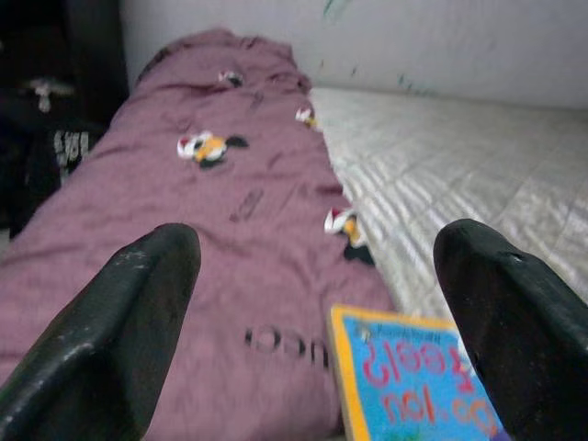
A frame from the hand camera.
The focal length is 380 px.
<question>I want to know how far pixel (226, 282) is from the camera.</question>
<answer>0.390m</answer>
<question>Pixel (305, 274) is further than pixel (277, 304) by how much?</question>
<answer>0.060m</answer>
<question>I'm checking: pixel (382, 359) further than 0.44m from the camera? Yes or no?</question>
<answer>No</answer>
<question>Between pixel (268, 178) and pixel (212, 423), which is nearer the lens?</question>
<answer>Pixel (212, 423)</answer>
